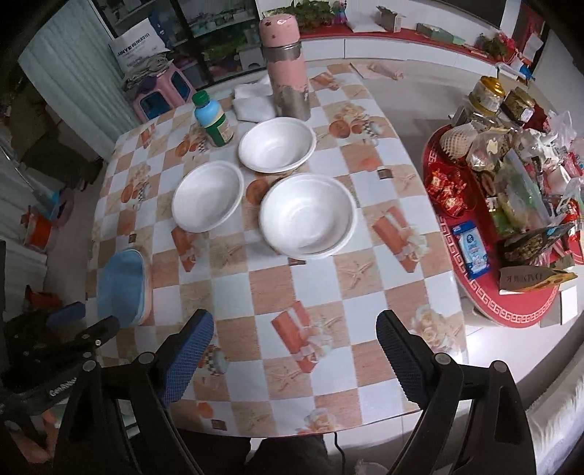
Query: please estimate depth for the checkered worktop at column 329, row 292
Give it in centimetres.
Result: I'd say 30.9 centimetres.
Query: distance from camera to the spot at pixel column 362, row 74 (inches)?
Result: Close to 47.4 inches.
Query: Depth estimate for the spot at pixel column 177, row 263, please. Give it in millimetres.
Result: 350 millimetres from the camera.
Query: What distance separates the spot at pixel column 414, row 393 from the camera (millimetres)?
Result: 66 millimetres or so.
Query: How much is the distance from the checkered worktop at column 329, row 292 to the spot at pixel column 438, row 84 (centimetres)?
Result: About 194.9 centimetres.
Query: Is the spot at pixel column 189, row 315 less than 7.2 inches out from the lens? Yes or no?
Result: no
